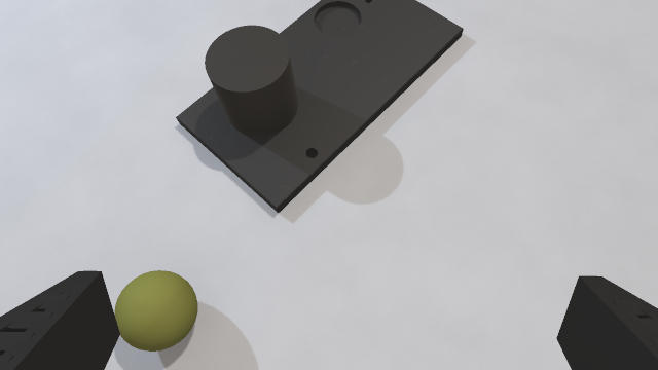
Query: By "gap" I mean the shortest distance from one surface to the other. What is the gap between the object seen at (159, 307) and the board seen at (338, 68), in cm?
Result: 6
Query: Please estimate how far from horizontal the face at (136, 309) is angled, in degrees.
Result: 10
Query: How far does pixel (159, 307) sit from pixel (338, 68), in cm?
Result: 19
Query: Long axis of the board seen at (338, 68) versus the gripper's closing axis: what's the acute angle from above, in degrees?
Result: 47
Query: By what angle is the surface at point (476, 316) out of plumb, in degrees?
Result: 90
